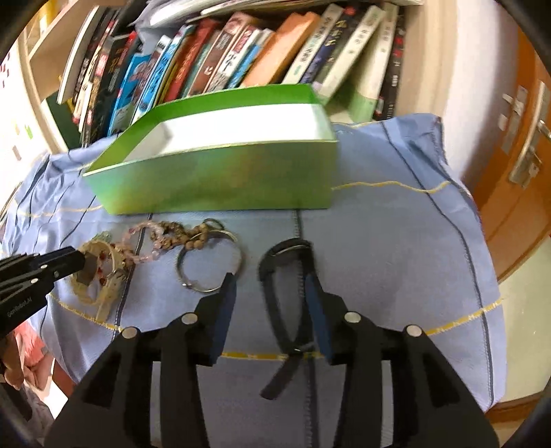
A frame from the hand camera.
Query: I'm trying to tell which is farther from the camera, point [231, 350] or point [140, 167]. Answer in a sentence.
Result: Point [140, 167] is further.
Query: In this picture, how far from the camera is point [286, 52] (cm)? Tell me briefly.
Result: 24.0 centimeters or so.
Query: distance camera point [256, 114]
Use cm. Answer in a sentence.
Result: It's about 31.4 centimeters away.
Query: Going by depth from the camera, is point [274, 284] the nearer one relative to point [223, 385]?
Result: no
